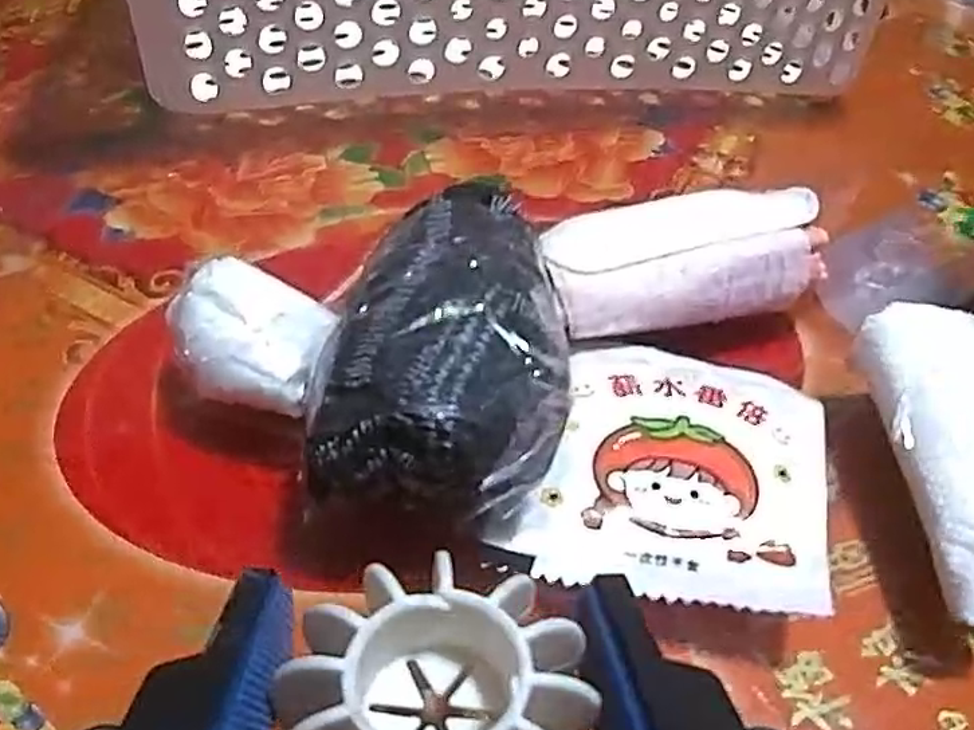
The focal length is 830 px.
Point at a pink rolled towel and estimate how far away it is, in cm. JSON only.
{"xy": [682, 270], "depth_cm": 17.6}
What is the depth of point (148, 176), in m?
0.24
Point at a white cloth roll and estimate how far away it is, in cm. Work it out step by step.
Pixel: (246, 344)
Edges: (220, 403), (267, 274)
Size in pixels = √((267 - 220)² + (403 - 274)²) = 137 px
Actual size ≈ 2.8 cm
Depth = focal length × actual size / size in pixels = 830 × 2.8 / 137 = 17.0 cm
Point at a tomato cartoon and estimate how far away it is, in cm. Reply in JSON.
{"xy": [695, 491], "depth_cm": 15.0}
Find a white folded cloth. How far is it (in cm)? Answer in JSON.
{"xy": [970, 444], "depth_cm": 13.7}
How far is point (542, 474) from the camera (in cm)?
14.1
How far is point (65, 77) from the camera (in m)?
0.30
